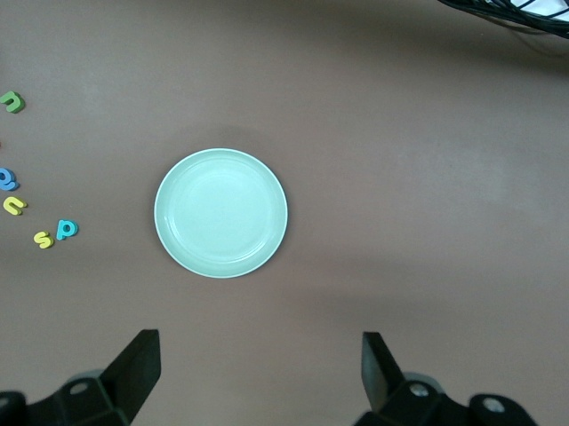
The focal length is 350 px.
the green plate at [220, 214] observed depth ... 21.2 inches
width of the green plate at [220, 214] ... 7.9 inches
